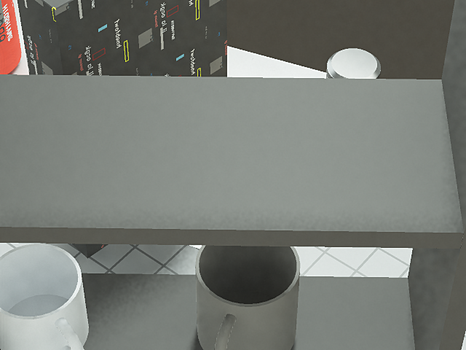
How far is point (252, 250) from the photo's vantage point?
1122mm

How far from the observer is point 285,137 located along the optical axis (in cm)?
94.9

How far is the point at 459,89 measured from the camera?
2.991 feet

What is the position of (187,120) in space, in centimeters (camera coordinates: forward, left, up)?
(96.1, 3.5, 4.2)

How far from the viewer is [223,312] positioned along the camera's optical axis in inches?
41.45

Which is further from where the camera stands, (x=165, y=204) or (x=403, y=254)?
(x=403, y=254)

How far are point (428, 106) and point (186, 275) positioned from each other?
326 mm

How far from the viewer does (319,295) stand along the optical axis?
1167 millimetres

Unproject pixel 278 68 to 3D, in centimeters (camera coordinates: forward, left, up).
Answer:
(140.9, -5.2, 12.1)

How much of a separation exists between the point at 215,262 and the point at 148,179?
0.714ft

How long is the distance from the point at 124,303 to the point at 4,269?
0.121 metres

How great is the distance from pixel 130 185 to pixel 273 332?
0.767 feet

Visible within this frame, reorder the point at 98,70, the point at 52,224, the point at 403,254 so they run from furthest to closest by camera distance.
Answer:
the point at 403,254 → the point at 98,70 → the point at 52,224

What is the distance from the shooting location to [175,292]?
1.170 meters

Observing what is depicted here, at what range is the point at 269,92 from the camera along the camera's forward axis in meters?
0.983

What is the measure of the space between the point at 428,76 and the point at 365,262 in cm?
60.8

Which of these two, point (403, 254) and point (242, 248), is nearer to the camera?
point (242, 248)

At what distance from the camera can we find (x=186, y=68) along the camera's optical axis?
1.159 meters

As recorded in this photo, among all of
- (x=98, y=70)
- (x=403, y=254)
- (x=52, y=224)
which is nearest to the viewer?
(x=52, y=224)

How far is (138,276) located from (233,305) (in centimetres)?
16.9

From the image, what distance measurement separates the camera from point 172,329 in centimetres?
114.1

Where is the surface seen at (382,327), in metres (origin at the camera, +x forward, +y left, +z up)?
(1.143, -0.138, -0.140)
